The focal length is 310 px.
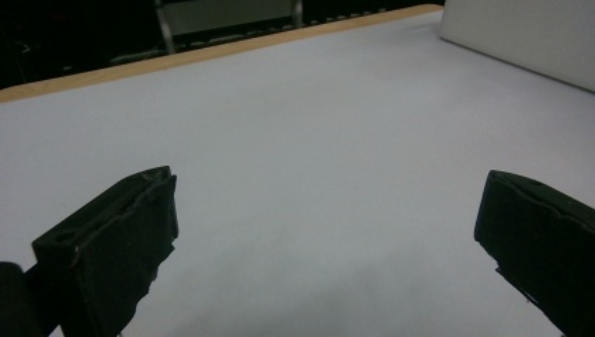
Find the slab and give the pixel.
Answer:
(518, 35)

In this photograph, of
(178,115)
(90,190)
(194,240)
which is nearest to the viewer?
(194,240)

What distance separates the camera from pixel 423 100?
319 millimetres

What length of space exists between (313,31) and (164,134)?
1.177 feet

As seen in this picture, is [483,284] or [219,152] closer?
[483,284]

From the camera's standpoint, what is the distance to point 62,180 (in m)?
0.232

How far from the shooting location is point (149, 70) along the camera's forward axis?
414 millimetres

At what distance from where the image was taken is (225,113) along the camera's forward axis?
0.992 ft

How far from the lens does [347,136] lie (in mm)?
272

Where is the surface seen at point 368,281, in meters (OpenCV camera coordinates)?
(0.040, 0.063, 0.171)

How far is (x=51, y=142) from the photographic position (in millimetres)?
268

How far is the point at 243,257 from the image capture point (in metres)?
0.182

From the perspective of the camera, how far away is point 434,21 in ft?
1.677

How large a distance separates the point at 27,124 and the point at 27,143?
0.124ft

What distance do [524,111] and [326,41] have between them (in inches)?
10.55

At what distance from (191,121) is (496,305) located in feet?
0.892

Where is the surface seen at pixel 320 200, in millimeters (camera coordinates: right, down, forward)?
(16, 22, 217)

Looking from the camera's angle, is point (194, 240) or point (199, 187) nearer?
point (194, 240)
